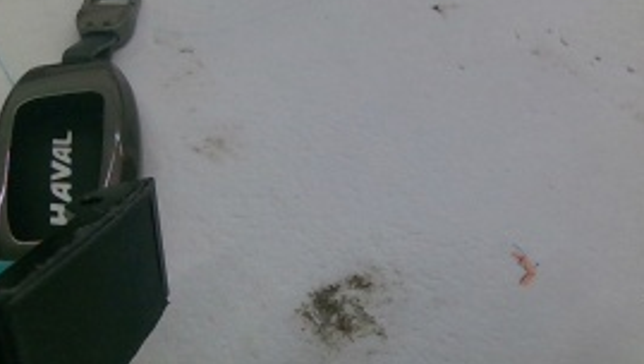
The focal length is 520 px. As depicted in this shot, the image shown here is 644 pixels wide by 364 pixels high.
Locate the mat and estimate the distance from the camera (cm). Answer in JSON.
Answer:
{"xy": [341, 310], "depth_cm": 13.7}

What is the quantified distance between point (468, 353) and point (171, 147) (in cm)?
11.1

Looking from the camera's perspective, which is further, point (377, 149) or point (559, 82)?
point (559, 82)

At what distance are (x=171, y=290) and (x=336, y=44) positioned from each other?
124 millimetres

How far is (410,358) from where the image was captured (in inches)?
5.06

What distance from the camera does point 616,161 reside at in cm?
17.5

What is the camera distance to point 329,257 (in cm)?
14.6

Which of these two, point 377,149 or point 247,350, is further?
point 377,149

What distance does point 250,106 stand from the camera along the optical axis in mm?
188

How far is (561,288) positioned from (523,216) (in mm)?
25

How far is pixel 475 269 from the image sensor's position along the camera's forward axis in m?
0.146

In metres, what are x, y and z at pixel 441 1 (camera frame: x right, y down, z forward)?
(0.058, -0.087, 0.243)

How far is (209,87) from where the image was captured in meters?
0.194

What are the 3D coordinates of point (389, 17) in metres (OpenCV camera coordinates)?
(0.031, -0.074, 0.231)

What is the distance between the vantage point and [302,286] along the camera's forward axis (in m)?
0.141

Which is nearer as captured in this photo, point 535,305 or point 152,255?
point 152,255

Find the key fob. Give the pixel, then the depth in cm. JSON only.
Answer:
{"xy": [58, 166], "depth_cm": 15.6}

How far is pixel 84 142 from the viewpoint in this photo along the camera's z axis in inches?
6.32

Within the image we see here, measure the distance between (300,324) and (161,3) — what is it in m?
0.165
